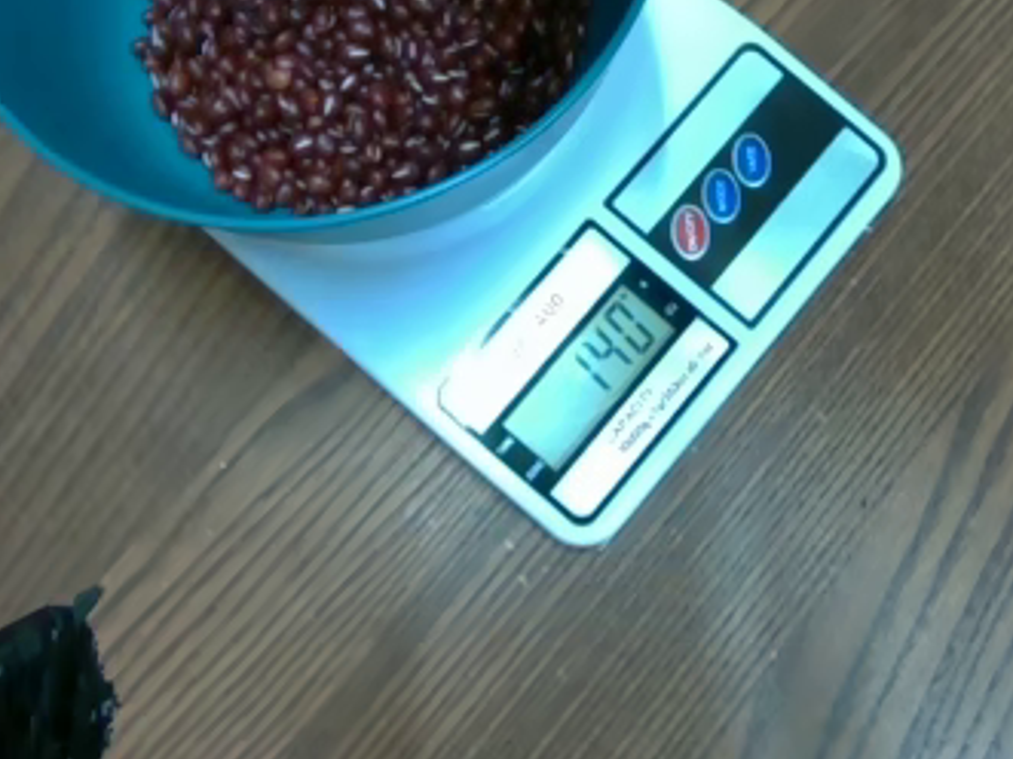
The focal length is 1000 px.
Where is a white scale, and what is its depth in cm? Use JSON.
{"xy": [564, 322], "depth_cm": 28.1}
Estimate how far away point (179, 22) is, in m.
0.270
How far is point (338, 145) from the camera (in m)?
0.257
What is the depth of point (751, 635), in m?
0.279
